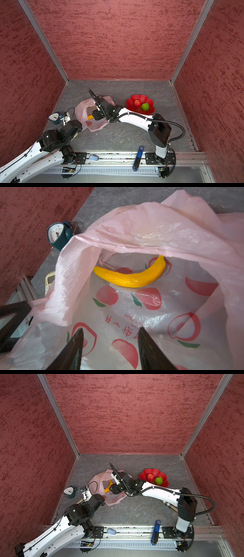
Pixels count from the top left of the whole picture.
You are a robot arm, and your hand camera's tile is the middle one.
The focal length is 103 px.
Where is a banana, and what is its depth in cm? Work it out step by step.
Position in the image: (131, 279)
Edges: (103, 279), (164, 268)
Apparent size = sqrt((164 - 103)**2 + (279 - 268)**2) = 62 px
Actual size ~ 14.4 cm
Depth = focal length * actual size / apparent size = 103 * 14.4 / 62 = 23.9 cm
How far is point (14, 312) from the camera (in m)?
0.135
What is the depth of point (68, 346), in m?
0.072
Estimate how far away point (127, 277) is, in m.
0.238
